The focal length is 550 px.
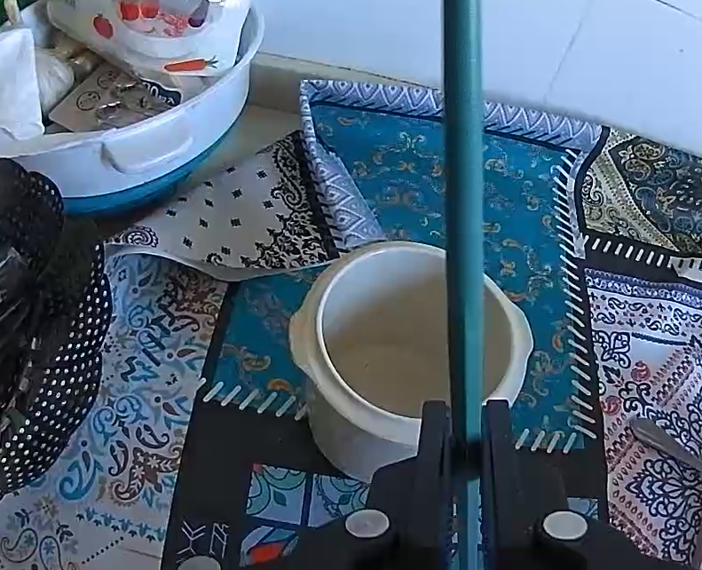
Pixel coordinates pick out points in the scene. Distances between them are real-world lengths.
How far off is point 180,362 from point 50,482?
104 mm

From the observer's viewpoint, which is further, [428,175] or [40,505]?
[428,175]

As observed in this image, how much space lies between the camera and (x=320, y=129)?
1.347 ft

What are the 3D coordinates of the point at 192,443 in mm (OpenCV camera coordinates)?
(-87, 82, 272)

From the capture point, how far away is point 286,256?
0.344 m

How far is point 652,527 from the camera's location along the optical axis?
26.3cm

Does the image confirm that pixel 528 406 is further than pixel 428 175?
No

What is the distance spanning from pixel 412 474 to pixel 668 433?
285 millimetres

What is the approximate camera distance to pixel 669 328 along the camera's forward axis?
0.349m

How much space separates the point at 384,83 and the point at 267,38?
0.098 meters

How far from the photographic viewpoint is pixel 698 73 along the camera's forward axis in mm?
328

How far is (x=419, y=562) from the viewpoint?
0.074m

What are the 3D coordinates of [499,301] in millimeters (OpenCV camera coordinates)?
(64, 7, 228)

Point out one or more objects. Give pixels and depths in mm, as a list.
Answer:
- teal stick (462, 171): 83 mm
- white pot (410, 352): 297 mm
- white basin (157, 135): 257 mm
- steamer basket (72, 360): 240 mm

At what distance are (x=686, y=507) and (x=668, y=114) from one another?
0.300 metres

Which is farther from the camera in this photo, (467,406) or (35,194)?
(35,194)

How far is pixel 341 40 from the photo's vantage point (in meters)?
0.379

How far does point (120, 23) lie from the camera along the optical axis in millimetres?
258
